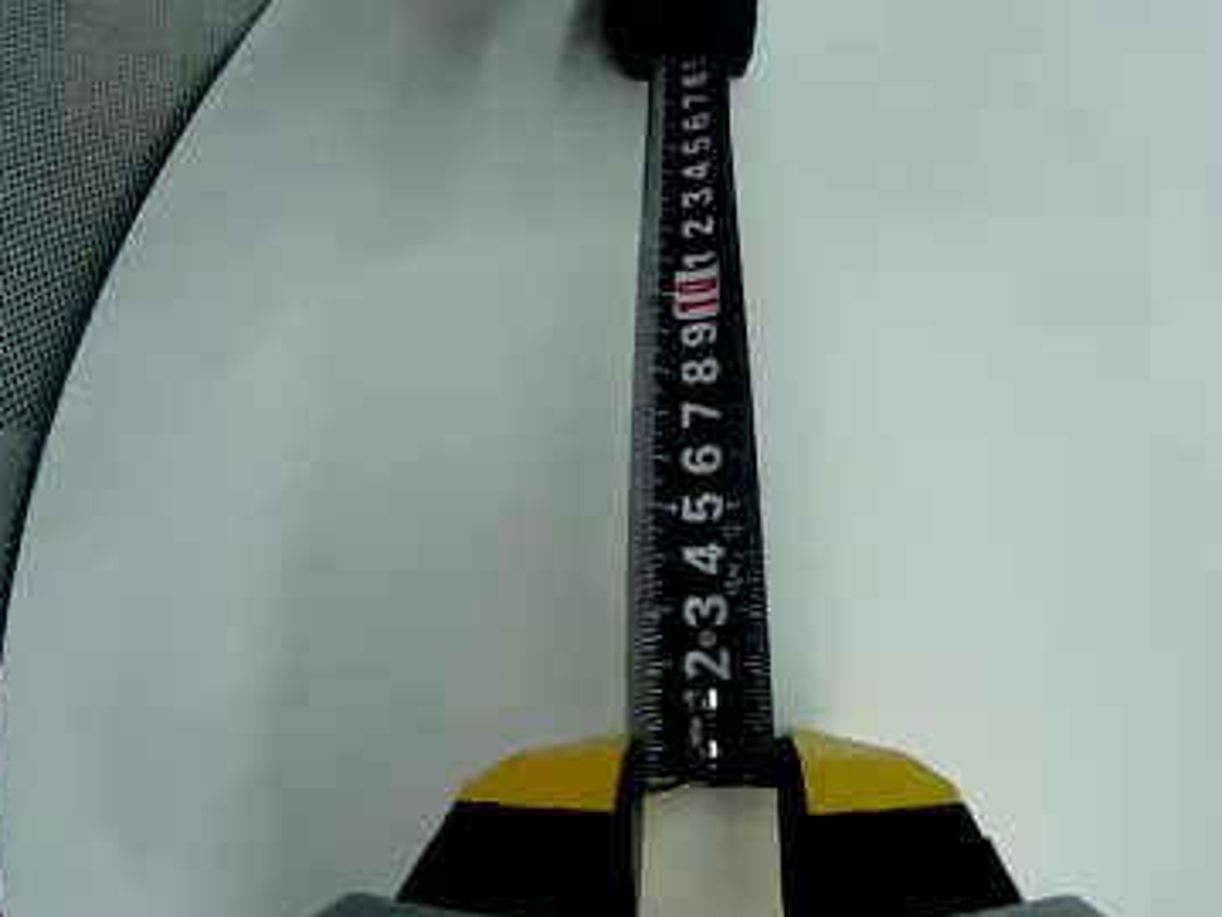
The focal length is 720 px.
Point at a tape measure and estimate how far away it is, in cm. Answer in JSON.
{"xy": [704, 694], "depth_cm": 11.2}
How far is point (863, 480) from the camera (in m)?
0.145
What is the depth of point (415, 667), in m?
0.134
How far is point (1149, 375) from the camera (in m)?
0.150
